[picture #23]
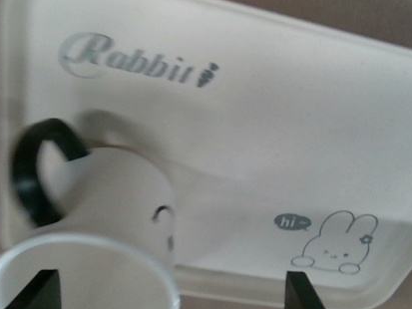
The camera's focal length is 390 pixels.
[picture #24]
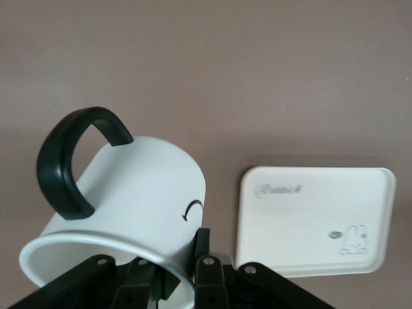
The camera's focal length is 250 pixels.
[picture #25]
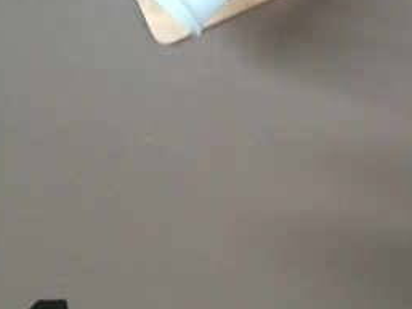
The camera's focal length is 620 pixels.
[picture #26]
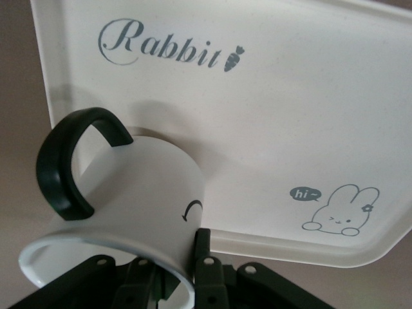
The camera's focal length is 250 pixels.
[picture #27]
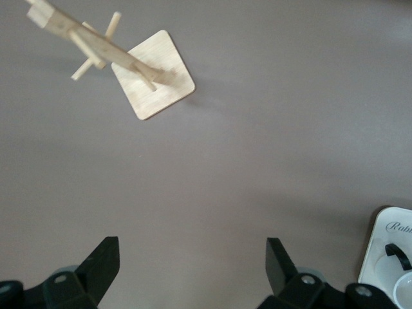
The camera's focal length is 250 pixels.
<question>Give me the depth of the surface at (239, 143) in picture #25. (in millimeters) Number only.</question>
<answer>591</answer>
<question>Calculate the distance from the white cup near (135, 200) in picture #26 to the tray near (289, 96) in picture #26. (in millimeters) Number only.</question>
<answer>118</answer>
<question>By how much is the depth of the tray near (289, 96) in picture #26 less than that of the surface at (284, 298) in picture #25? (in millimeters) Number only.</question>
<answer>435</answer>
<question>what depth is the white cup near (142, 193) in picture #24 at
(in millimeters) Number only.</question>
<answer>127</answer>
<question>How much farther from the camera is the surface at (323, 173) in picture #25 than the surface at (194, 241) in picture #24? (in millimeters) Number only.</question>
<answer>443</answer>
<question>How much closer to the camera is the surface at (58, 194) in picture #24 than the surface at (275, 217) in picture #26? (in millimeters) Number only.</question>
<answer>131</answer>
